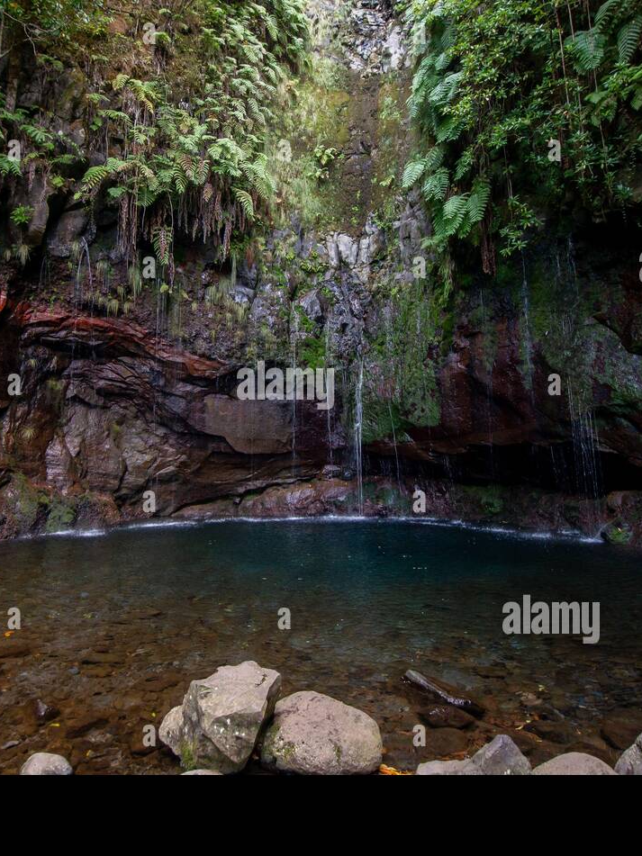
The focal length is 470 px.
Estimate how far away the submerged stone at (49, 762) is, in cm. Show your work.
Endpoints: (19, 770), (73, 770)
Actual size ≈ 32.2 cm
Size in pixels = 73 - 19 = 54 px
Distance from the camera = focal length * actual size / size in pixels = 470 * 32.2 / 54 = 280.3 cm
